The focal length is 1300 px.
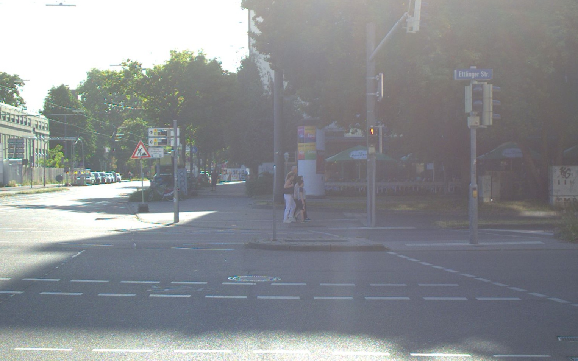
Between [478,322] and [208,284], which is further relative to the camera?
[208,284]

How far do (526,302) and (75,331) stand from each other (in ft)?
20.1

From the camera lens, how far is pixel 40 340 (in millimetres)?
12047

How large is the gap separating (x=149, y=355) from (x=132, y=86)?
68423 millimetres

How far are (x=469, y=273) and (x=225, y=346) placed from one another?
8.87 m

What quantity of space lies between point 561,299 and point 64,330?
6.83 meters

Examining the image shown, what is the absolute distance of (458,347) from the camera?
1224 centimetres

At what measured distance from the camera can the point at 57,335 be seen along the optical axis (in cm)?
1250

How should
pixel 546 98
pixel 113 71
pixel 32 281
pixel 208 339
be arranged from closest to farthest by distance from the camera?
pixel 208 339
pixel 32 281
pixel 546 98
pixel 113 71

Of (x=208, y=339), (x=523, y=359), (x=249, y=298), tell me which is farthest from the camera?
(x=249, y=298)

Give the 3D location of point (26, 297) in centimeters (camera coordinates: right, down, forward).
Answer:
(-324, 144, 1594)

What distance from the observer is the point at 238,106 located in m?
75.7

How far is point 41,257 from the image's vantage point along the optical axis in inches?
887

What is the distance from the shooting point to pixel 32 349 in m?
11.5

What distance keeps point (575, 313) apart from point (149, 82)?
205 ft

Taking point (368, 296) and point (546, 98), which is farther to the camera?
point (546, 98)

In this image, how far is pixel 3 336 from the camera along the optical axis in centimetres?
1224

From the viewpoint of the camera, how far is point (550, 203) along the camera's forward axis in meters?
47.6

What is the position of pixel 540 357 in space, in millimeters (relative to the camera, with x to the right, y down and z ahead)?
(2232, 1560, 11556)

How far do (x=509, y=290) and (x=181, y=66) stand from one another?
2479 inches

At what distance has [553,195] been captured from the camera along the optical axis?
49018mm

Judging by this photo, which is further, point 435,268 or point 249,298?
point 435,268

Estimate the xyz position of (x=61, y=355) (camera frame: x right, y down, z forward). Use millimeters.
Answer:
(-1958, 1503, 11149)
